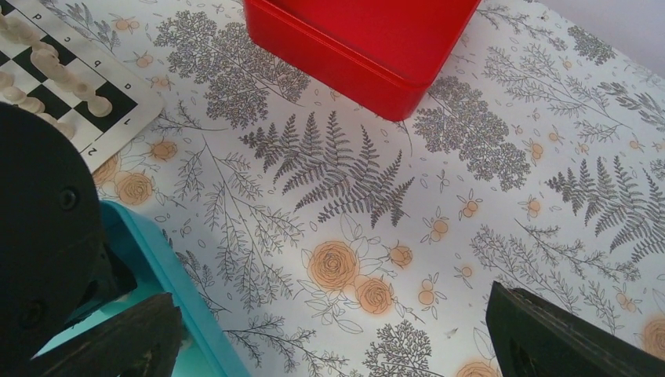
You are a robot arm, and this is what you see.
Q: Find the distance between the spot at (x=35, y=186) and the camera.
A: The camera is 7 centimeters from the spot at (x=35, y=186).
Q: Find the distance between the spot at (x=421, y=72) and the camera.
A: The camera is 32 centimeters from the spot at (x=421, y=72).
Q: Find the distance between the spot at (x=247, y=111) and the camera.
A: The camera is 31 centimeters from the spot at (x=247, y=111).
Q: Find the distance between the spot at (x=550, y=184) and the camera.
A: The camera is 32 centimeters from the spot at (x=550, y=184).
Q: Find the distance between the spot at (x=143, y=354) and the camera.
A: The camera is 8 centimeters from the spot at (x=143, y=354).
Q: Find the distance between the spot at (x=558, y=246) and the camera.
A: The camera is 30 centimeters from the spot at (x=558, y=246).
